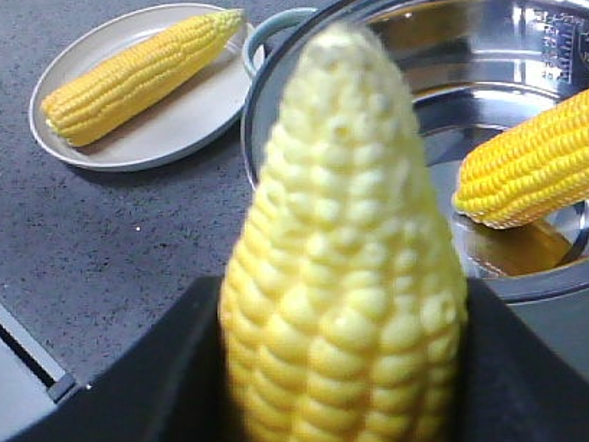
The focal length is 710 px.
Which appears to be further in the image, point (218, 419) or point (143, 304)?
point (143, 304)

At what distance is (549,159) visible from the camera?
1.089 feet

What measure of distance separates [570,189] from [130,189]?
325mm

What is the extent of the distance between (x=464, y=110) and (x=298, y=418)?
1.307ft

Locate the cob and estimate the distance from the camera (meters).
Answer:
(339, 304), 0.090 meters

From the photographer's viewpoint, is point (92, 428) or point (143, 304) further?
point (143, 304)

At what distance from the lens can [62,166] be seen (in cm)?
57.1

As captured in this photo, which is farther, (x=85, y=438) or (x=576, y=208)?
(x=576, y=208)

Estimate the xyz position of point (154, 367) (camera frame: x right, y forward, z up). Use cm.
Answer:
(-1.7, 8.9, -1.7)

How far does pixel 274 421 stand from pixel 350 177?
3.4cm

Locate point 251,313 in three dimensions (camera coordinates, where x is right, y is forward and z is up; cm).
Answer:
(-0.6, 9.6, -1.2)

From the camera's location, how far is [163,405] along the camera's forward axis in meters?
0.08

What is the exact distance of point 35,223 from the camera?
1.762ft

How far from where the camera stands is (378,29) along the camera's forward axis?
1.414ft

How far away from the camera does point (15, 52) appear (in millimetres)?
694

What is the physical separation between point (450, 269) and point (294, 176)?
2.6cm

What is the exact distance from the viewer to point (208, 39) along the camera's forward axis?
1.876 feet

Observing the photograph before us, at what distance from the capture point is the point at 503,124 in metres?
0.45
